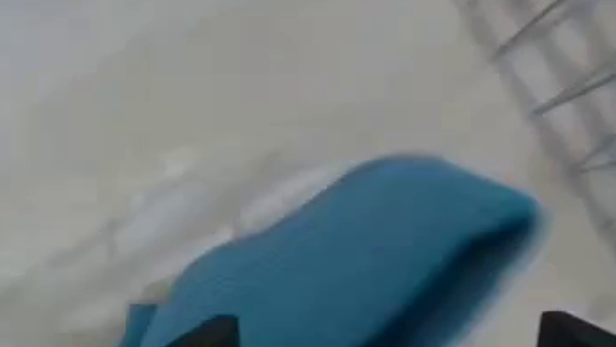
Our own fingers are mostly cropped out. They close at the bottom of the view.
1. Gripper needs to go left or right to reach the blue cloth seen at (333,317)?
Left
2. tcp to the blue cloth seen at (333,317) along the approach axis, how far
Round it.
3 in
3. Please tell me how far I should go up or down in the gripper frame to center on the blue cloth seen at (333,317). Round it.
Down 2 in
